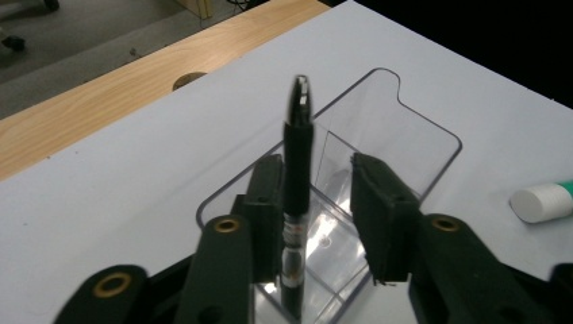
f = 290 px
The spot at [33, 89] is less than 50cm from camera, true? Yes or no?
no
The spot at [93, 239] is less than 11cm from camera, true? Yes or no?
no
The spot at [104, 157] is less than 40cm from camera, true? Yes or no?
yes
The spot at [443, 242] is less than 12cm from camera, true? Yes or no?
yes
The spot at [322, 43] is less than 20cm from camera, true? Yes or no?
no
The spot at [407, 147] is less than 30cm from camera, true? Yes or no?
yes
